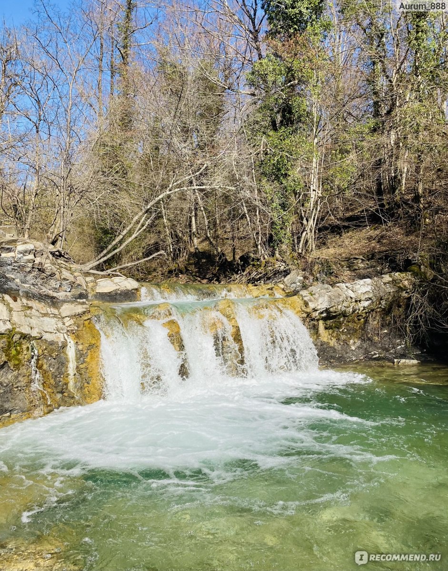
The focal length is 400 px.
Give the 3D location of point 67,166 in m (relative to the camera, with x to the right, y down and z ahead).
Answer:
(-3.60, -2.73, 9.16)

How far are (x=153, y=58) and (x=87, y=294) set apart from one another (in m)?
8.95

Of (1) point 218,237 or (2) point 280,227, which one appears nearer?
(2) point 280,227

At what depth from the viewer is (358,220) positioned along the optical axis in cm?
1381

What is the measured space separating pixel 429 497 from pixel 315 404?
104 inches

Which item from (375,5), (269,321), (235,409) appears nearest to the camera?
(235,409)

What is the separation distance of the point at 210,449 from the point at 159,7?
15.6 meters

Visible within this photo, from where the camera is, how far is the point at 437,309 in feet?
29.1

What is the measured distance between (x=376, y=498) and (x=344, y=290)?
19.5ft

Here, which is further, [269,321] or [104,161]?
[104,161]

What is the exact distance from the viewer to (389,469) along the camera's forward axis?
4.19 meters

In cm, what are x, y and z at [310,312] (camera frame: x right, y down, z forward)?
(192, 60, 883)

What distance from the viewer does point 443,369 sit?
26.3 ft

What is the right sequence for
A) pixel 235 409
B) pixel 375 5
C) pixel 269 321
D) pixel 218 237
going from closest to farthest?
pixel 235 409, pixel 269 321, pixel 375 5, pixel 218 237

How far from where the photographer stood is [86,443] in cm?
492

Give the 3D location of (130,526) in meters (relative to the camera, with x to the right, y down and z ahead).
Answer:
(-0.79, 2.03, 3.36)

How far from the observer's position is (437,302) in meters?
8.88

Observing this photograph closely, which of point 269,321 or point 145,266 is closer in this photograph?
point 269,321

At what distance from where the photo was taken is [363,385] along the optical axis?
283 inches

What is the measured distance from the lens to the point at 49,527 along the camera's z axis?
329 cm

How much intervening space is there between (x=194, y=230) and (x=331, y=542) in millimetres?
12874

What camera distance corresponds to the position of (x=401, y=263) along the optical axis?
984 centimetres

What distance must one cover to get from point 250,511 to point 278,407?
2.74 meters
